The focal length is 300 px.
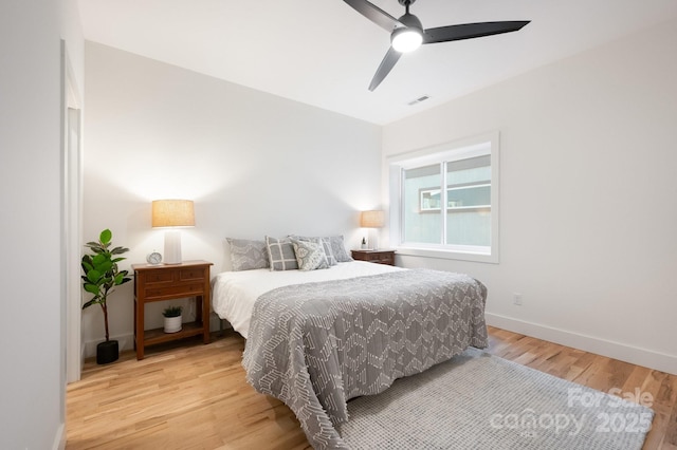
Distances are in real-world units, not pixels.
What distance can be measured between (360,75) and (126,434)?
344 cm

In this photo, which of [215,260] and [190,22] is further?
[215,260]

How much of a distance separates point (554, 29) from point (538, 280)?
7.44 ft

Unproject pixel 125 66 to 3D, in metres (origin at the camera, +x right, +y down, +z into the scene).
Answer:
(-1.99, -1.49, 2.79)

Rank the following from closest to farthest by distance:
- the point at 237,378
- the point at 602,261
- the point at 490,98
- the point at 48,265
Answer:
the point at 48,265, the point at 237,378, the point at 602,261, the point at 490,98

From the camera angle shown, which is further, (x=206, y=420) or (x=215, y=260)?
(x=215, y=260)

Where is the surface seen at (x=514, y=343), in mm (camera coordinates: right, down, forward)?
(1695, 1145, 2875)

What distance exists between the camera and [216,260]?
323 centimetres

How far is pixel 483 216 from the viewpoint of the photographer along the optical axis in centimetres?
372

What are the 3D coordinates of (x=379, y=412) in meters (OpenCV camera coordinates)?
(0.24, 1.12, 1.78)

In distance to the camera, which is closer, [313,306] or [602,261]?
[313,306]

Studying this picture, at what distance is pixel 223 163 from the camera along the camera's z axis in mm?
3314

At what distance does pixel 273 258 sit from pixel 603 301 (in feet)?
10.1

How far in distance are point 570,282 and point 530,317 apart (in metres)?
0.53

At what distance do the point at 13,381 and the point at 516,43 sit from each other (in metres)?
3.71

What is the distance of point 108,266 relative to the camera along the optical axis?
238cm

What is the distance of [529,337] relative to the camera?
306 centimetres

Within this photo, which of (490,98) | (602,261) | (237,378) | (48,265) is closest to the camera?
(48,265)

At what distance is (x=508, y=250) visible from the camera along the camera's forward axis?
3293 millimetres

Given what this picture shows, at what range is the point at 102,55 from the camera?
2682mm

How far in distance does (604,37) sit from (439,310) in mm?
2728

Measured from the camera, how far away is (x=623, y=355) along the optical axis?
8.25ft

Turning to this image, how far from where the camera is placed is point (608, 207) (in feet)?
8.55
